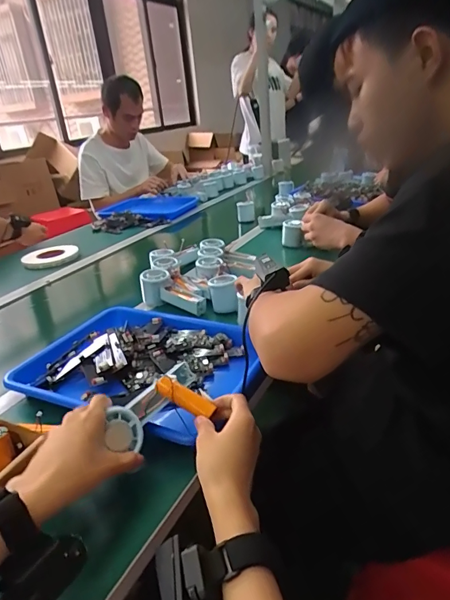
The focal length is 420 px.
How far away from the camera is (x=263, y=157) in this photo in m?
2.025

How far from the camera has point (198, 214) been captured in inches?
62.97

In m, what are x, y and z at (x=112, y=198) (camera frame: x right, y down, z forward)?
(-0.497, -0.447, 1.857)

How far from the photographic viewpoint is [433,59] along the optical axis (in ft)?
1.544

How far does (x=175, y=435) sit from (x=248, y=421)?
103 millimetres

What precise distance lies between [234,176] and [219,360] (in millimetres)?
1448

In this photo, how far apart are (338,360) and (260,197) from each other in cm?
188.3

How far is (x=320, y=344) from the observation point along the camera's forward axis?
14.23 inches

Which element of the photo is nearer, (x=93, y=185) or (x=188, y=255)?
(x=188, y=255)

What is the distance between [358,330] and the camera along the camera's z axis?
36.0 centimetres

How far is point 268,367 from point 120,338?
1.114 feet

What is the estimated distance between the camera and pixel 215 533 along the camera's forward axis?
0.322 meters

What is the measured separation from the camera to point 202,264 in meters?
0.869

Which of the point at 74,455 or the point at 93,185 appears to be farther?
the point at 93,185

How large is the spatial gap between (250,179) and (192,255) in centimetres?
111.4

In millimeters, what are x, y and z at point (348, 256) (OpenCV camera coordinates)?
(116, -41, 397)

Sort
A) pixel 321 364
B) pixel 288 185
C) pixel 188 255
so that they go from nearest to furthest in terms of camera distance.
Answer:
1. pixel 321 364
2. pixel 188 255
3. pixel 288 185

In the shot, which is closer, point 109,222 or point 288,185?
point 109,222

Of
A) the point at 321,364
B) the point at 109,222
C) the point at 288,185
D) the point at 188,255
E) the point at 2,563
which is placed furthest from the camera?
the point at 288,185

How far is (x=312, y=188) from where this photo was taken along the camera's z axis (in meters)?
1.493

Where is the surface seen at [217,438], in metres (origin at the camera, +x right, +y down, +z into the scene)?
(-0.007, 0.131, 0.396)

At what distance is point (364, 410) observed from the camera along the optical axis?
1.808ft

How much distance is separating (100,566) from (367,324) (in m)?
0.318
